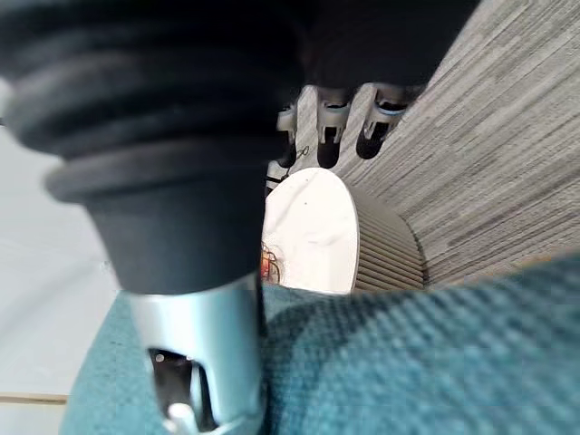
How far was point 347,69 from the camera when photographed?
81 mm

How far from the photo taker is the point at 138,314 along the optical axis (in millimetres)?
63

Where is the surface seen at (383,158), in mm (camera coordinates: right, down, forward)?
(339, -233, 915)

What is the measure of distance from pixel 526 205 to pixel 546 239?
7.8 centimetres

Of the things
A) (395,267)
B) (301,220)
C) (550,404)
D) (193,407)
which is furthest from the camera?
(301,220)

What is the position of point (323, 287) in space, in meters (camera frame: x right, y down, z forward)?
(0.080, 0.117, 0.535)

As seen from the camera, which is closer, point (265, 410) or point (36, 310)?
point (265, 410)

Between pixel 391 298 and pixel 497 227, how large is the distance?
62.9 centimetres

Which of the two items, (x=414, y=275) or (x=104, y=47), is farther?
(x=414, y=275)

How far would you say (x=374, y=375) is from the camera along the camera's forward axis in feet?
0.197

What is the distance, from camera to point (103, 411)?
0.316 ft

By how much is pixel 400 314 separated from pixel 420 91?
0.286 feet

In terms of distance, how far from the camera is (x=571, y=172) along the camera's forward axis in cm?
48.0

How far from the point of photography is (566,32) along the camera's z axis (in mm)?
550

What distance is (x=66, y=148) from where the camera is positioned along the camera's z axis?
0.051m

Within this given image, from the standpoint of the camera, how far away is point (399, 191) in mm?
810

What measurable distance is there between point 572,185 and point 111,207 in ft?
2.266

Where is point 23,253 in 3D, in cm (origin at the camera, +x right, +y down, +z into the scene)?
(-71.6, 7.0, 75.5)

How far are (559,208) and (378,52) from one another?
0.615 metres

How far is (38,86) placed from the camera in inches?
1.75

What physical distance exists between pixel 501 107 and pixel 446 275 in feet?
1.346

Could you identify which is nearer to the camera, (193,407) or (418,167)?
(193,407)

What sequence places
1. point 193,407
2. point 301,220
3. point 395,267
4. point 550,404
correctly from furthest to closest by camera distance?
point 301,220, point 395,267, point 193,407, point 550,404
